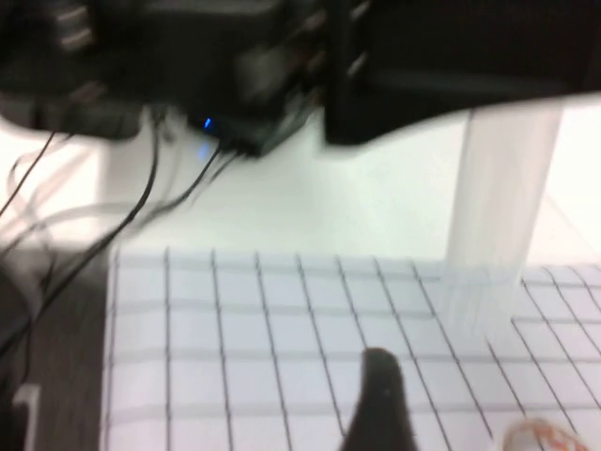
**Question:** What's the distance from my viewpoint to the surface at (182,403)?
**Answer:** ~38.7 centimetres

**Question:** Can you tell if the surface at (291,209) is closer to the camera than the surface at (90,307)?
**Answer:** no

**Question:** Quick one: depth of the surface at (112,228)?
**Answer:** ~52.2 centimetres

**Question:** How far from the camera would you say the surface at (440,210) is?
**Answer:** ~67.3 centimetres

